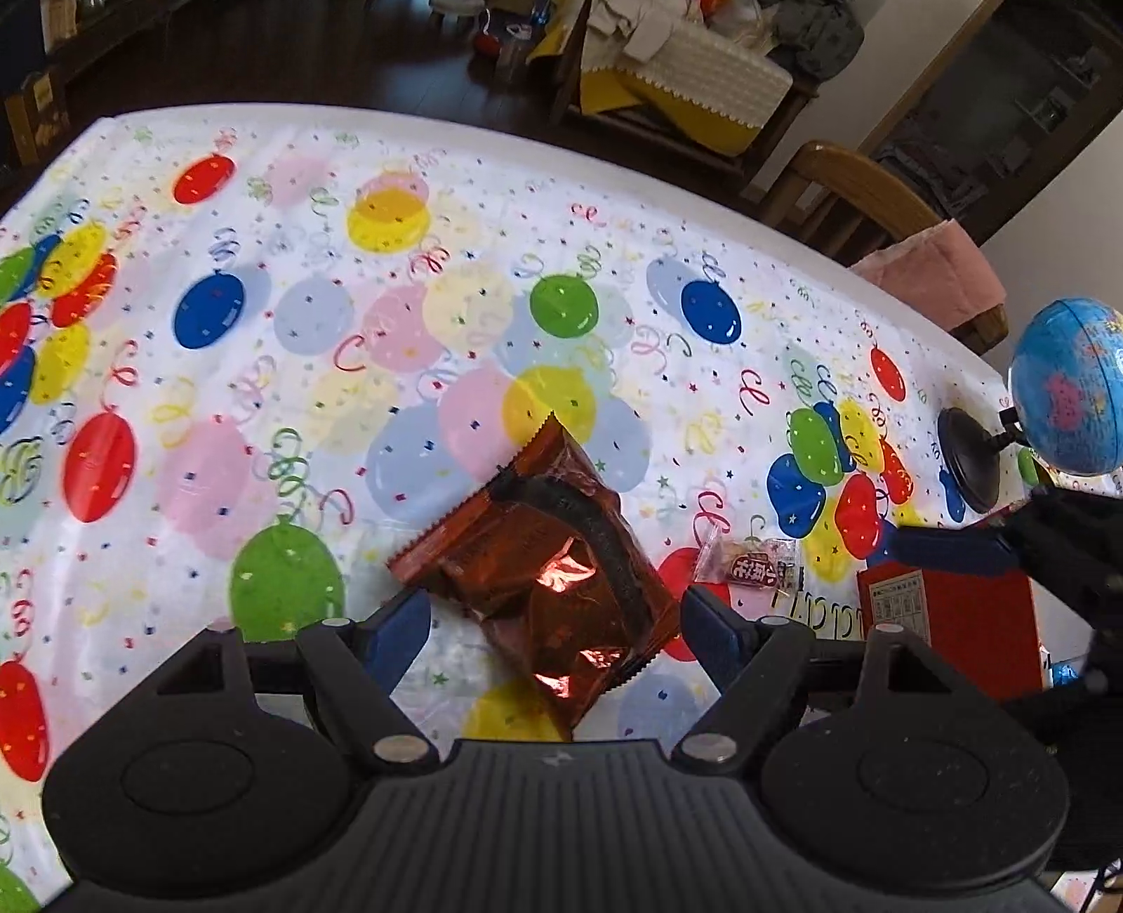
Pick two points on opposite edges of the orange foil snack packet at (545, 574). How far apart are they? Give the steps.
True size ~ 8.3 cm
Edge pixels: (473, 494), (634, 673)
Size in the image = sqrt((634 - 473)**2 + (673 - 494)**2) = 241 px
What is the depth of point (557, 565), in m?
0.159
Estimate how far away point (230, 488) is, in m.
0.178
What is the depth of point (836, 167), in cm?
55.1
